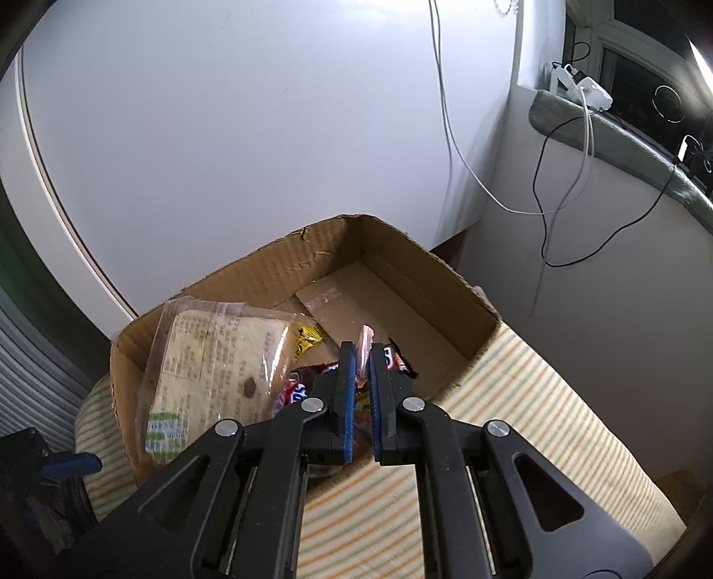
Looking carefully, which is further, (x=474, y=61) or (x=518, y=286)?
(x=518, y=286)

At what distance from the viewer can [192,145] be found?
0.165 m

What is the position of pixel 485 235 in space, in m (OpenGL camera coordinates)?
(0.286, 0.104, -0.567)

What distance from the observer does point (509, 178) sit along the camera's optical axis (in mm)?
448

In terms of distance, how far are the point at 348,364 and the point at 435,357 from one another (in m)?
0.135

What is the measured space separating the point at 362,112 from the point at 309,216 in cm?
12.6

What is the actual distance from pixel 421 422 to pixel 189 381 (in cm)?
12.4

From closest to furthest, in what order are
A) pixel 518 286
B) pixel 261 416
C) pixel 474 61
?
pixel 261 416 < pixel 474 61 < pixel 518 286

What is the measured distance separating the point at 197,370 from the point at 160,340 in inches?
1.69

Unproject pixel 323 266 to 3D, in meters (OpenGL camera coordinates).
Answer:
(-0.034, 0.015, -0.265)

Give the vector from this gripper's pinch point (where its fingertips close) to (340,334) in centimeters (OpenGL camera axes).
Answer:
(-1.6, -0.7, -9.9)

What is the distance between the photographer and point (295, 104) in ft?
0.646

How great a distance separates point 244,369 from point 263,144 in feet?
0.597

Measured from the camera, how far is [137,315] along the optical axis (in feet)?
0.687

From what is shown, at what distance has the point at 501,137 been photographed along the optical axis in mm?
419

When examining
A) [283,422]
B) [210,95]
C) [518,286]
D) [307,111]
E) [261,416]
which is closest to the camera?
[283,422]

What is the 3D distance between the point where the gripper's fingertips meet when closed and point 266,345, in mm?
52

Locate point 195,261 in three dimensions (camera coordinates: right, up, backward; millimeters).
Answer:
(-155, 19, -229)

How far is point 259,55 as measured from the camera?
0.148 meters

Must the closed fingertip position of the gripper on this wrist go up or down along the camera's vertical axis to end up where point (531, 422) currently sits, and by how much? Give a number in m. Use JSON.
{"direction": "down", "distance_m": 0.078}

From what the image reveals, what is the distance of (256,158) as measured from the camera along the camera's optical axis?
20.9cm

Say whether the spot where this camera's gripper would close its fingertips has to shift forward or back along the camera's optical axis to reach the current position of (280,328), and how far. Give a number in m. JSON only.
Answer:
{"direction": "forward", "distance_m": 0.020}

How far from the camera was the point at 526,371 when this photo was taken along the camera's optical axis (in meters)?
0.200

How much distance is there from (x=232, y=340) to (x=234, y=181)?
0.478 feet

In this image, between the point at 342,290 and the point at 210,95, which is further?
the point at 342,290

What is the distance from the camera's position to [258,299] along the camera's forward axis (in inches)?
9.30

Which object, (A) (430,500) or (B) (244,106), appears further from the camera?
(B) (244,106)
